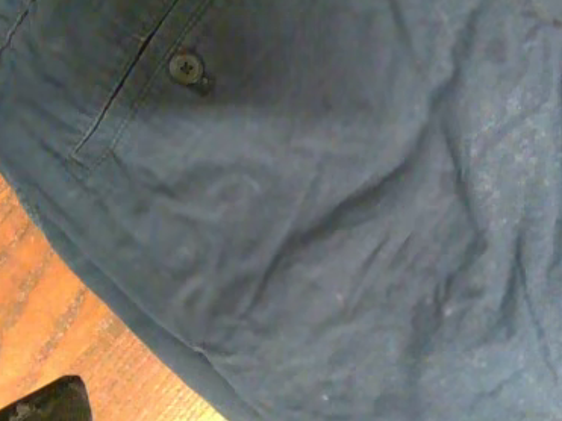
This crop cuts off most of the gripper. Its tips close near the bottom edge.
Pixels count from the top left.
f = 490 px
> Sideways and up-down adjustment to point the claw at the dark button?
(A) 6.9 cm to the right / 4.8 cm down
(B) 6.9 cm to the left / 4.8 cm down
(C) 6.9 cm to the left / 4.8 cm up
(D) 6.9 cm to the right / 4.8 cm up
(C)
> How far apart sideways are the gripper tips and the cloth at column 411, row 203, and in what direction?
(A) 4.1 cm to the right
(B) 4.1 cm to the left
(A)
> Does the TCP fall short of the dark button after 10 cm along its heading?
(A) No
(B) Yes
(B)
